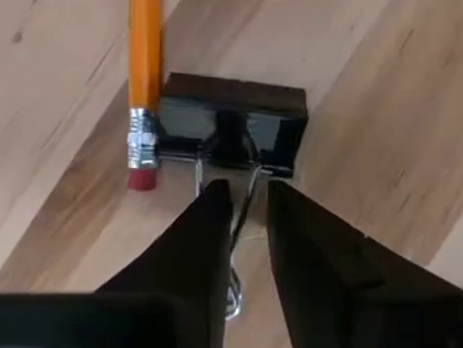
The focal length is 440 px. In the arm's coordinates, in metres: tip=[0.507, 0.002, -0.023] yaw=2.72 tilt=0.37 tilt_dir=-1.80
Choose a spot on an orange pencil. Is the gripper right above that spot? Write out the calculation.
Orange pencil: at (144, 52)
Going straight down, the gripper lands at: (253, 197)
Offset right in the picture: about -0.022 m
Offset up in the picture: about 0.031 m
Picture right, in the arm's axes = (cos(yaw), sin(yaw)) = (cos(2.72), sin(2.72)) = (-0.912, 0.409)
Picture up, in the arm's axes = (-sin(yaw), cos(yaw)) = (-0.409, -0.912)
Move = offset right * picture right + offset up * picture up = -0.022 * (-0.912, 0.409) + 0.031 * (-0.409, -0.912) = (0.007, -0.037) m
Goal = tip + move = (0.507, 0.002) + (0.007, -0.037) = (0.514, -0.035) m
Length of the move = sqrt(0.007^2 + (-0.037)^2) = 0.038 m
Lined up (within 0.02 m)? 0.038 >= 0.02, so no
